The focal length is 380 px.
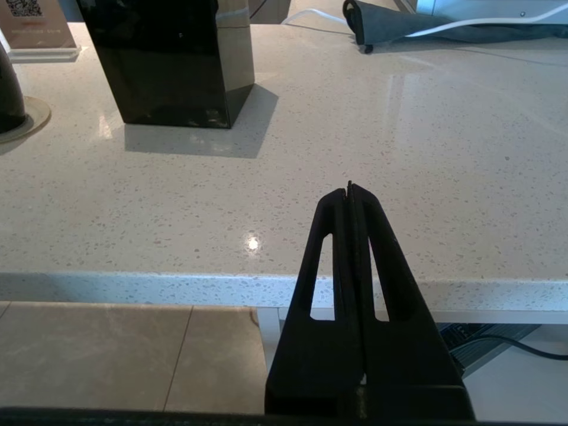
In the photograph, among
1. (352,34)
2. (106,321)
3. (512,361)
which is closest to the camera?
(352,34)

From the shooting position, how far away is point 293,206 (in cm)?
35.6

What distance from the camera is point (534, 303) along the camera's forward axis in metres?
0.297

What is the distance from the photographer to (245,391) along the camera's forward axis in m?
1.080

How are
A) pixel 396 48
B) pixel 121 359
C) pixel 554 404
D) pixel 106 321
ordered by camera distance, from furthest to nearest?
pixel 106 321
pixel 121 359
pixel 554 404
pixel 396 48

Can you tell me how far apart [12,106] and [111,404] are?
0.914m

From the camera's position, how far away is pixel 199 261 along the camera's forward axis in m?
0.315

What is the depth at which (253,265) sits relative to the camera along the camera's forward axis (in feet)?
1.013

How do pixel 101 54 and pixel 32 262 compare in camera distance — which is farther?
pixel 101 54

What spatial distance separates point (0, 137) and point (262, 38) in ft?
1.368

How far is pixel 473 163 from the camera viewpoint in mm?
394

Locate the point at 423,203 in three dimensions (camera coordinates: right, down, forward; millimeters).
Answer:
(134, -9, 353)

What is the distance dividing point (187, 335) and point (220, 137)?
928 millimetres

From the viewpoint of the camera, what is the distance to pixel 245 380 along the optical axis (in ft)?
3.614

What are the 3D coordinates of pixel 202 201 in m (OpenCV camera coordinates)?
(-0.074, -0.011, 0.367)

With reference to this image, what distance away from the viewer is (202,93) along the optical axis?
0.431 meters

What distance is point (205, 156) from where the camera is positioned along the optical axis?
0.419 m

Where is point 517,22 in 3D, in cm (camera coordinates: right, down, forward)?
(41.1, -33.5, 63.6)

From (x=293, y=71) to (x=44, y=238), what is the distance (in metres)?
0.393

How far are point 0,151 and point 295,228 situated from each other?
341mm

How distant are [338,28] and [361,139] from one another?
375mm

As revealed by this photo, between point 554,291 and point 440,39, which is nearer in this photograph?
point 554,291

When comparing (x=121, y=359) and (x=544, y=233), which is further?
(x=121, y=359)
